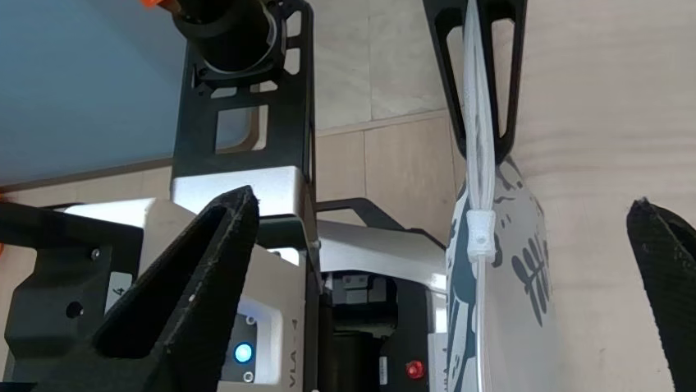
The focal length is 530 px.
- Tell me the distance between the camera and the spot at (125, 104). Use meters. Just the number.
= 1.30
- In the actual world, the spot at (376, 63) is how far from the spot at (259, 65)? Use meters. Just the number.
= 0.89
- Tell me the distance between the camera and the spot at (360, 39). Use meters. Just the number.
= 1.52
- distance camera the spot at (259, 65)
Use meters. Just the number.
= 0.62
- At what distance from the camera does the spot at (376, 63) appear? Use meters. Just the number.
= 1.47
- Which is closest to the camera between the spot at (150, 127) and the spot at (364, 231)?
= spot at (364, 231)
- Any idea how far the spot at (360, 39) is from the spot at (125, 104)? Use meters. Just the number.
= 0.64
